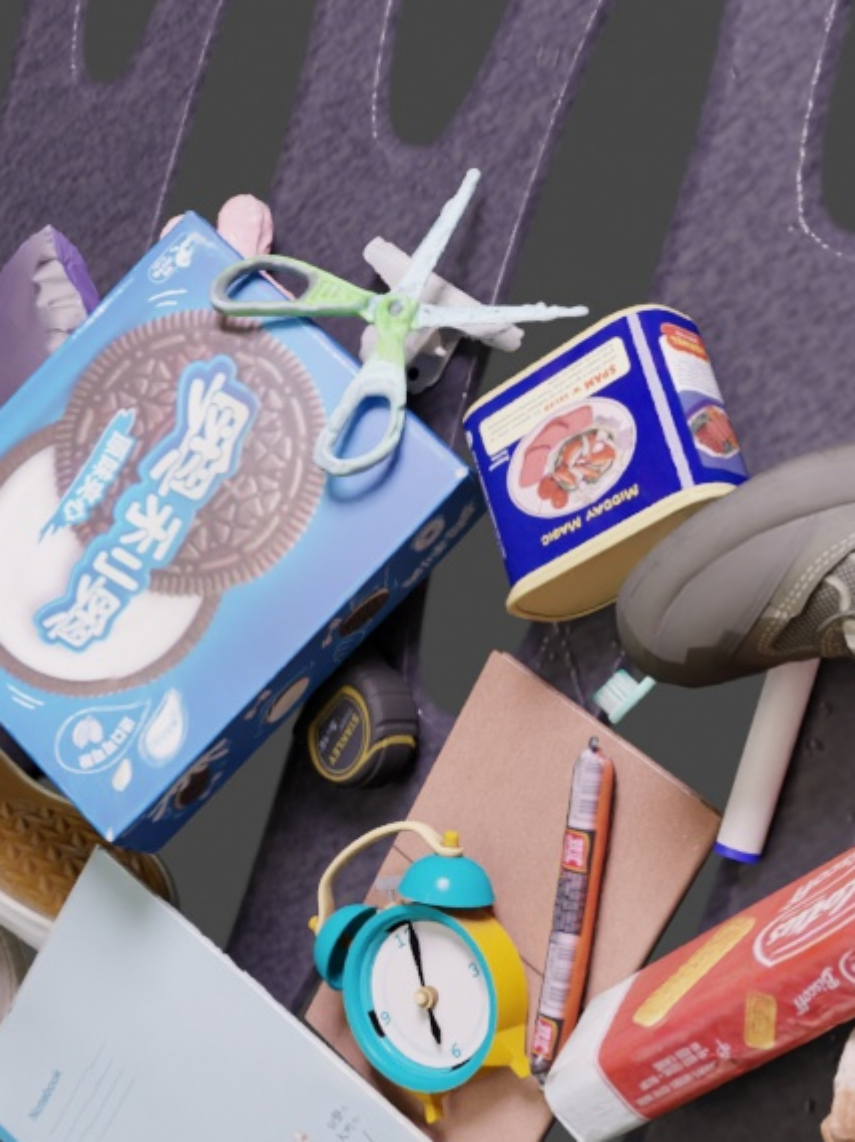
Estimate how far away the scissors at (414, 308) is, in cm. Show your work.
Edges: (333, 479), (571, 305)
Real size parallel to the image plane ≈ 13.3 cm
Size in the image = sqrt((571 - 333)^2 + (479 - 305)^2) = 295 px
Focal length ≈ 1840 px
Depth = focal length * real size / size in the image = 1840 * 13.3 / 295 = 83.0 cm
